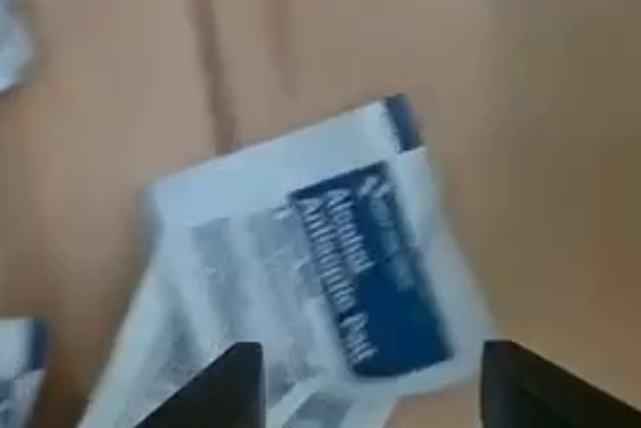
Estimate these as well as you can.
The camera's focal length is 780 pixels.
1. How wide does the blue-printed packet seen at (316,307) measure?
Around 2.1 inches across.
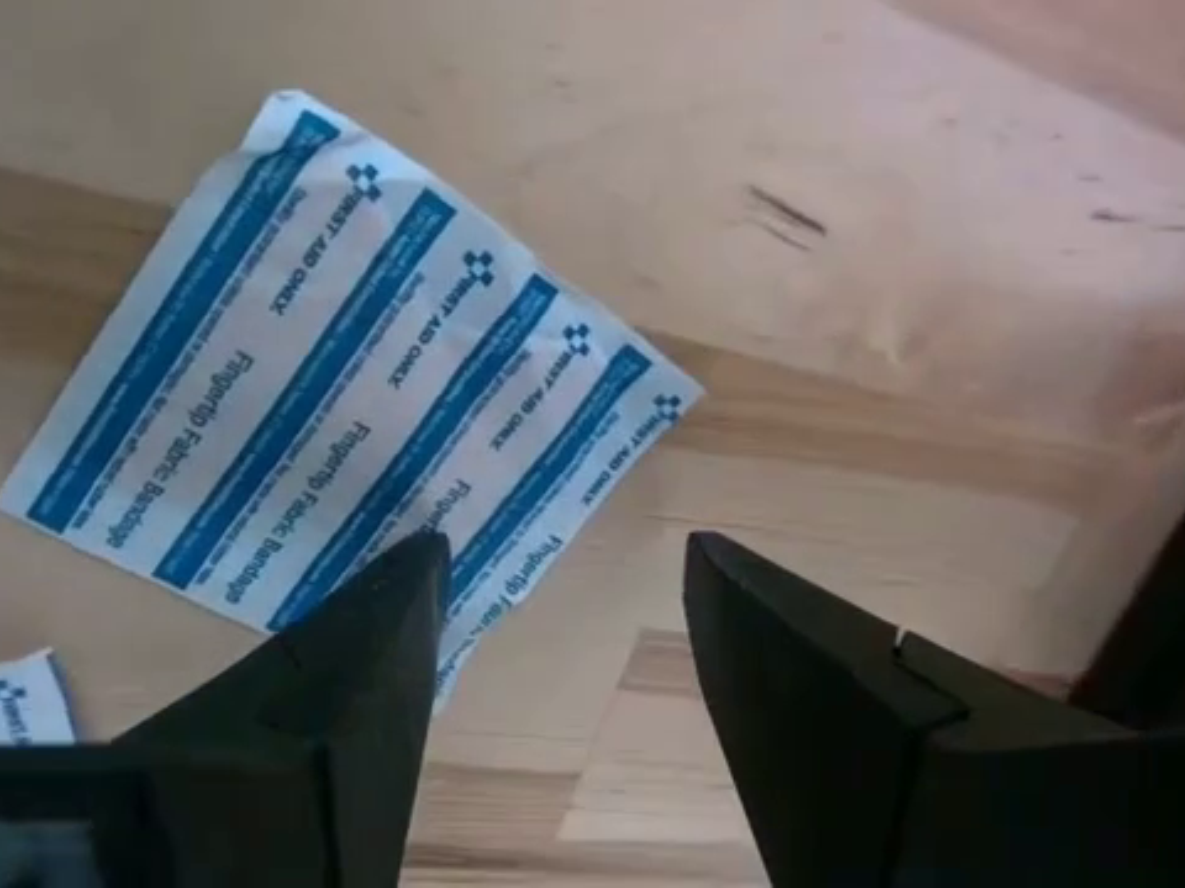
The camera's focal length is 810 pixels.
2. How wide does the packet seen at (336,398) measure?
Around 2.5 inches across.
